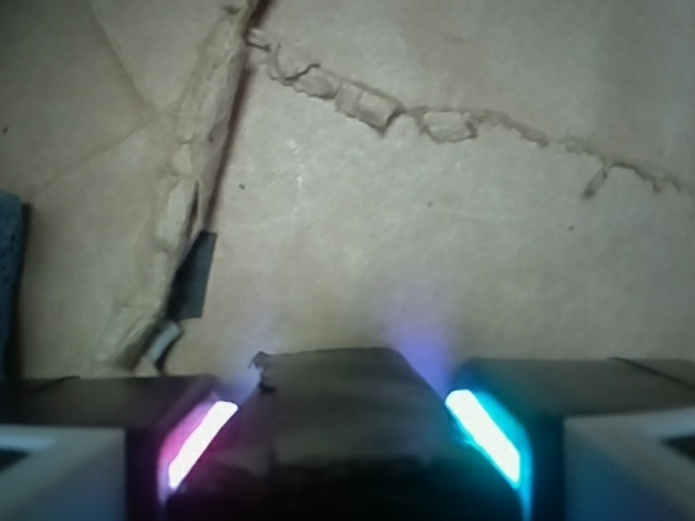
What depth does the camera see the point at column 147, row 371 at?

In camera coordinates, the point at column 147, row 371 has a depth of 66 millimeters.

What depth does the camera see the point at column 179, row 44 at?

In camera coordinates, the point at column 179, row 44 has a depth of 68 millimeters.

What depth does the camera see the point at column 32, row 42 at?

In camera coordinates, the point at column 32, row 42 has a depth of 69 millimeters.

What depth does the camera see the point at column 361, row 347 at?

In camera coordinates, the point at column 361, row 347 has a depth of 66 millimeters.

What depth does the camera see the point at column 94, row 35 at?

In camera coordinates, the point at column 94, row 35 has a depth of 69 millimeters.

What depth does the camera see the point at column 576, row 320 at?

In camera coordinates, the point at column 576, row 320 has a depth of 65 millimeters.

